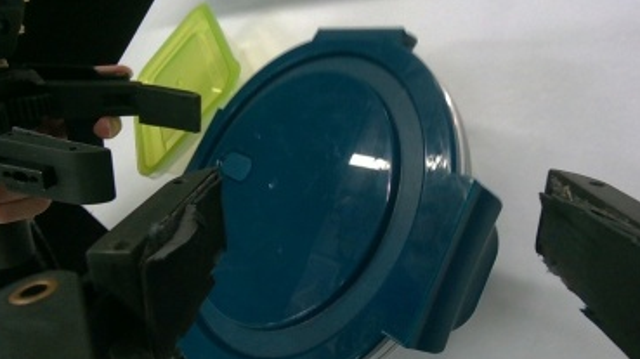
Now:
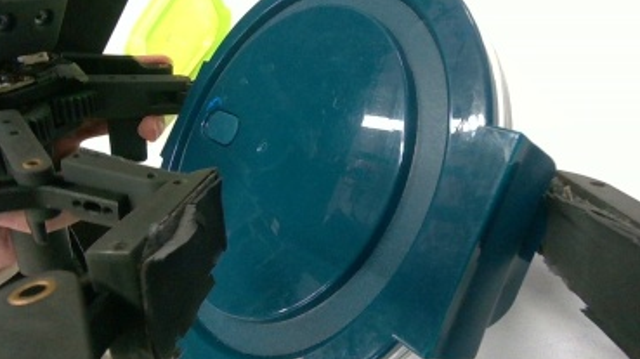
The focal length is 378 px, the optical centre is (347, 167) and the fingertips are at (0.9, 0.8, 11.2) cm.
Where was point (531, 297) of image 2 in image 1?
[490, 313]
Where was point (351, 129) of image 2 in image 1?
[348, 173]
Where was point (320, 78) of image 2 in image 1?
[322, 130]
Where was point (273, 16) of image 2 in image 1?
[281, 75]
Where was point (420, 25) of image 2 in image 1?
[403, 93]
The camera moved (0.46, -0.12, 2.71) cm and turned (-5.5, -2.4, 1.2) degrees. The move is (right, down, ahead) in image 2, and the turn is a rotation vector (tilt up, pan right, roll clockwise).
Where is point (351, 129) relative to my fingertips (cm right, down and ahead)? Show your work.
In image 1: (348, 173)
Lens distortion: small
Corrected for the turn = (348, 173) rotated by (5.5, 2.4, -1.2) degrees = (364, 136)
Shift in x = 364 − 351 = 13 px
Pixels from centre = 364 − 347 = 17 px
Depth = (focal length × move right − pixels from centre × move ahead) / shift = (378 × 0.46 − 17 × 2.71) / 13 = (173.88 − 46.07) / 13 = 127.81 / 13 = 9.8 cm
Right of the camera = (x − centre x) × depth / focal length = (351 − 347) × 9.8 / 378 = 0.1 cm
Down from the camera = (y − centre y) × depth / focal length = (129 − 167) × 9.8 / 378 = -1.0 cm
Offset = (right, down, depth) − fingertips = (0.1, -1.0, 9.8) − (0.9, 0.8, 11.2) = (-0.8, -1.8, -1.4) cm
Between the fingers? no
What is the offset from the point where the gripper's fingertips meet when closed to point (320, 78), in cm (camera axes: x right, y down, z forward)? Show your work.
In image 1: (322, 130)
Lens distortion: small, but the shift is too small to rely on once the turn is undone
Depth by eye ≈ 11.6 cm
Right of the camera = (x − centre x) × depth / focal length = (320 − 347) × 11.6 / 378 = -0.8 cm
Down from the camera = (y − centre y) × depth / focal length = (78 − 167) × 11.6 / 378 = -2.7 cm
Offset = (right, down, depth) − fingertips = (-0.8, -2.7, 11.6) − (0.9, 0.8, 11.2) = (-1.7, -3.5, 0.4) cm
Between the fingers? no
